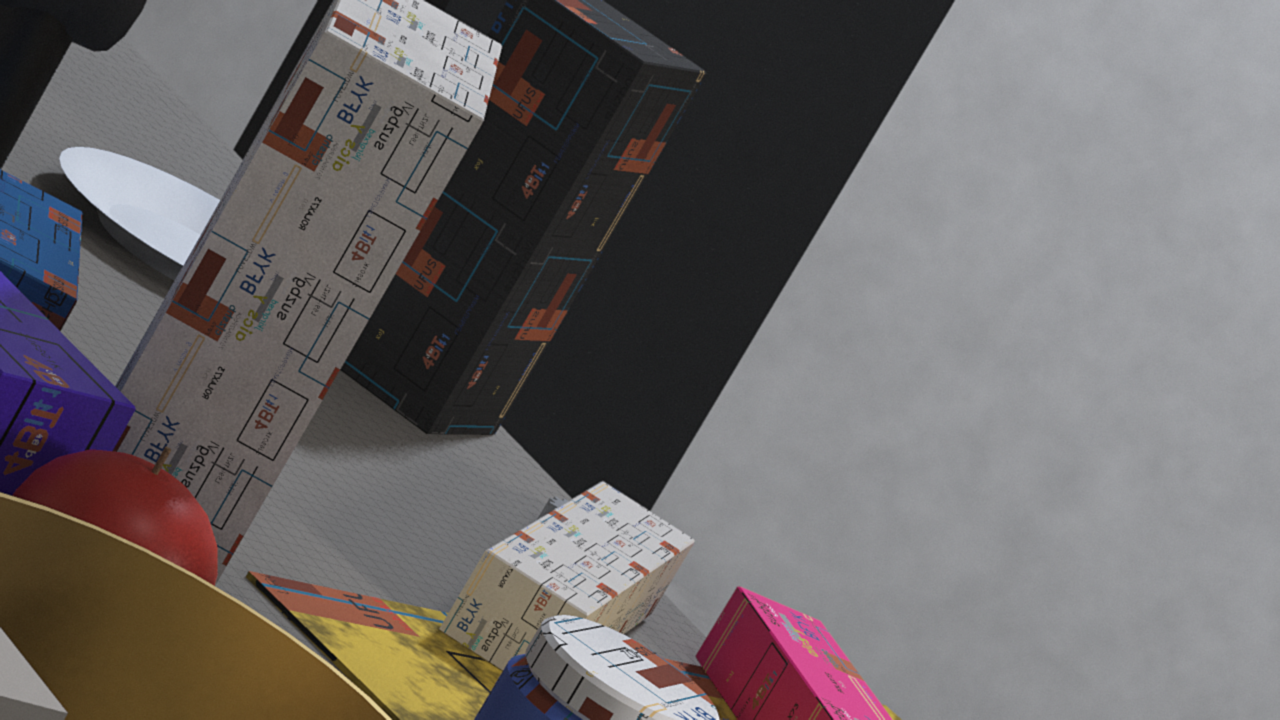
**Question:** Is the box at column 522, row 212 or the spot at pixel column 230, row 133 the nearer one?
**Answer:** box at column 522, row 212

**Question:** Quick one: the spot at pixel column 869, row 569 or the spot at pixel column 140, row 698, which is farther out from the camera?
**Answer:** spot at pixel column 869, row 569

**Question:** Is the spot at pixel column 855, row 564 located more distant from the camera compared to the spot at pixel column 42, row 416? Yes or no?
**Answer:** yes

**Question:** Tell me if the spot at pixel column 1118, row 449 is farther away than the spot at pixel column 75, row 239. Yes or no?
**Answer:** yes

**Question:** I need the actual distance from the box at column 522, row 212 to the spot at pixel column 140, row 698, not the on-screen one. I need it in meters. Leave out the unit.
**Answer:** 0.74

**Question:** Kindly provide the distance between the spot at pixel column 42, row 416 and the spot at pixel column 230, row 133. I need it in meters. Leave out the unit.
**Answer:** 3.00

**Question:** how far away is the spot at pixel column 855, row 564 from the spot at pixel column 1118, row 449
I need it in meters. Leave out the unit.
**Answer:** 0.26

